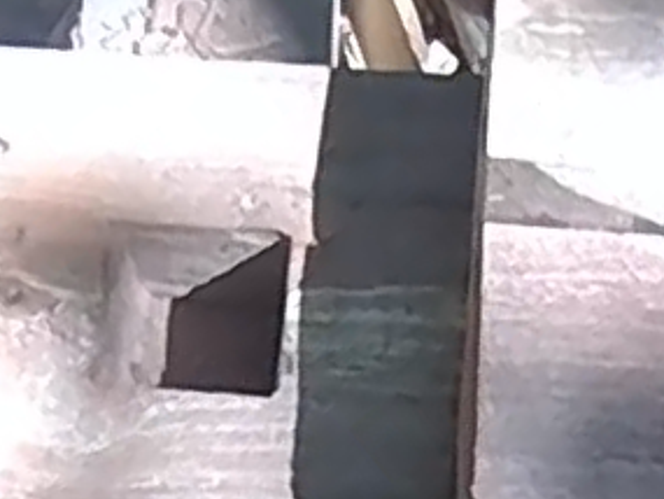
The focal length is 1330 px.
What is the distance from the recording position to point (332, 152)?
435mm

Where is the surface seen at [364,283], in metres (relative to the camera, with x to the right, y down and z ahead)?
(0.010, 0.011, 0.418)

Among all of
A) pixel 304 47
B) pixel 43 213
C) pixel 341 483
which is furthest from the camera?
pixel 304 47

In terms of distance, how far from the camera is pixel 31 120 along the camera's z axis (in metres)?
0.441

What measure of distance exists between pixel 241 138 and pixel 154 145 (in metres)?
0.028

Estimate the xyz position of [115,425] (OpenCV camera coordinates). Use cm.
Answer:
(-6.5, 5.3, 39.6)

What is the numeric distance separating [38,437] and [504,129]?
16.3cm

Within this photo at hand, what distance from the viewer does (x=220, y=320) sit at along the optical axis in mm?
480

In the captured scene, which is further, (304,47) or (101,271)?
(304,47)

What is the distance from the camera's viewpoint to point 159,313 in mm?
482

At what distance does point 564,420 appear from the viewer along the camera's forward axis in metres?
0.325

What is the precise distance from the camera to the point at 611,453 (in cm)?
32.2

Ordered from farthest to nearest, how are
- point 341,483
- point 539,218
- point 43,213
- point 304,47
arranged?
point 304,47
point 43,213
point 341,483
point 539,218

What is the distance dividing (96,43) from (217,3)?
51 millimetres

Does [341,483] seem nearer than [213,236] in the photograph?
Yes

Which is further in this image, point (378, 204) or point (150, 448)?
point (378, 204)

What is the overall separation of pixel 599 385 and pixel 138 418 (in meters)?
0.143

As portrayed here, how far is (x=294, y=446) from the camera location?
0.393m

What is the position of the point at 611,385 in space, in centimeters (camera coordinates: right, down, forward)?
(6.9, 3.4, 32.8)

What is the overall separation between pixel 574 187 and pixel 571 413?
62 mm

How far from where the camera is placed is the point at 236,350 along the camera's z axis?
475mm

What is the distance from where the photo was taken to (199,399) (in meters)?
0.401

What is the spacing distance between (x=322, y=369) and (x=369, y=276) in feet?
0.116
